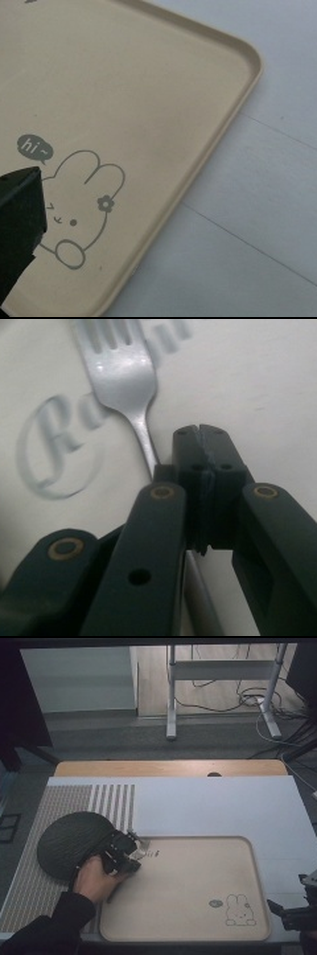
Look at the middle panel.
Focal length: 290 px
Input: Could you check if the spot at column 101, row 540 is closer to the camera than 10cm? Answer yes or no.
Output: yes
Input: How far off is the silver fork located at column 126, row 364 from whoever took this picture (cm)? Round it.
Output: That's 11cm.
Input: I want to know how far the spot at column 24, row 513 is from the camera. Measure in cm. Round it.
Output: 11cm or so.
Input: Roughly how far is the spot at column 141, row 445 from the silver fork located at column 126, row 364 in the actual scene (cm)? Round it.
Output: Just about 3cm.
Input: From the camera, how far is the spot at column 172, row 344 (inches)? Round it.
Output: Its depth is about 4in.
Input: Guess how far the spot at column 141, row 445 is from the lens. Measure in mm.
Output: 109mm or so.
